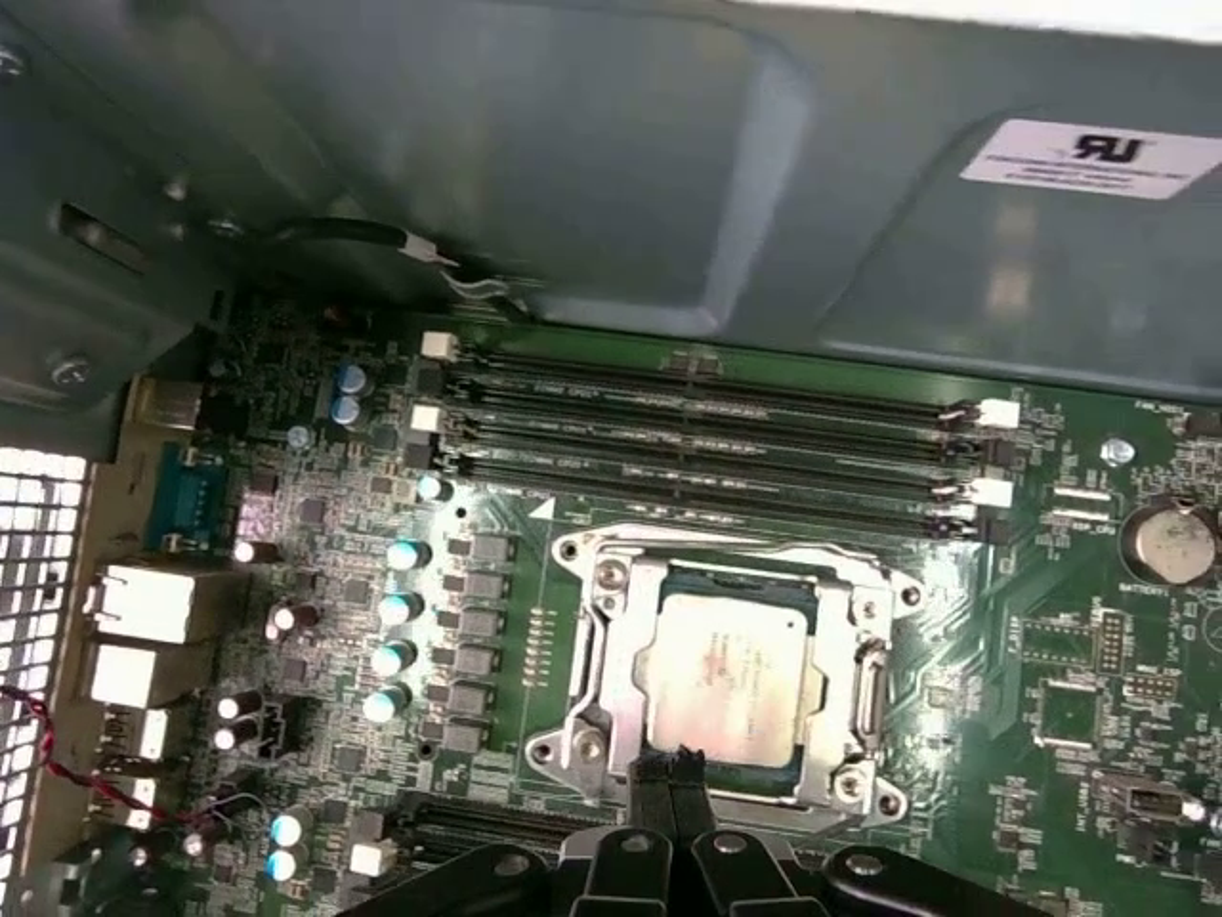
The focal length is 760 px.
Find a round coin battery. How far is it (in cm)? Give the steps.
Pixel: (1169, 539)
Opposite edges: (1170, 495), (1170, 585)
Size in the image = 585 - 495 = 90 px
Physical size ~ 2.4 cm
Depth = focal length * physical size / size in the image = 760 * 2.4 / 90 = 20.3 cm
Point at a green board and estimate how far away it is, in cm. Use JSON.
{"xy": [1089, 648], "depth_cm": 20.3}
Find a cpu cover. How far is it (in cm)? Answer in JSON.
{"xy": [871, 679], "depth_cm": 20.1}
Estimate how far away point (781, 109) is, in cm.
10.4
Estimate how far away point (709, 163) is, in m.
0.12
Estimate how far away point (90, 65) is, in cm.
11.5
